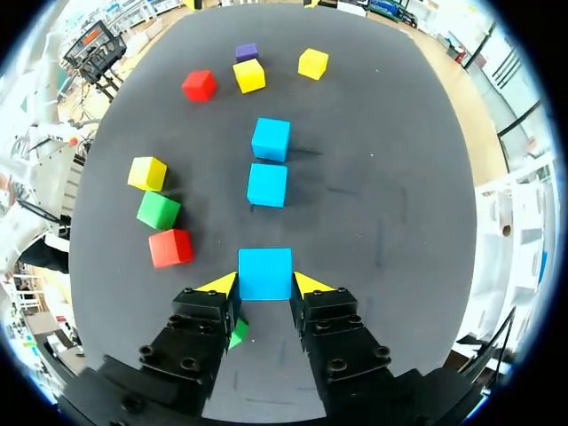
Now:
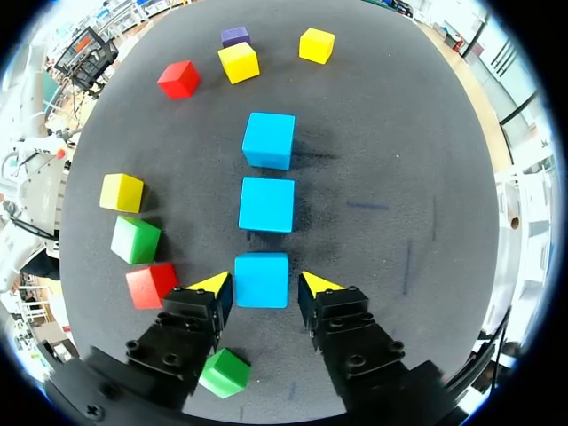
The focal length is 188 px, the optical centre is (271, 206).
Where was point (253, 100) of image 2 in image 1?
[260, 107]
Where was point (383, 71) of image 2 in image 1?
[371, 84]
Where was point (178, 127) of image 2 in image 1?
[198, 124]
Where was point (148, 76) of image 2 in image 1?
[170, 79]
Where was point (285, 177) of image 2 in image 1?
[282, 164]
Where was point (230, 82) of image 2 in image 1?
[241, 91]
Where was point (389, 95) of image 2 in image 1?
[372, 105]
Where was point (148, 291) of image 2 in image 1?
[169, 251]
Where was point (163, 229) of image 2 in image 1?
[183, 203]
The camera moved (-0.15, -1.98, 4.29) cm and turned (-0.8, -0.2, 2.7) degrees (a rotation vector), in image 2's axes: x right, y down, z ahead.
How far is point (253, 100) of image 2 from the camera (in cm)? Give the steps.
In image 1: (260, 107)
Lens distortion: too large to triangulate
Depth: about 15.1 cm
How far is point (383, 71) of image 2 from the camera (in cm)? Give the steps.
In image 1: (371, 84)
Lens distortion: too large to triangulate
Depth: about 15.0 cm
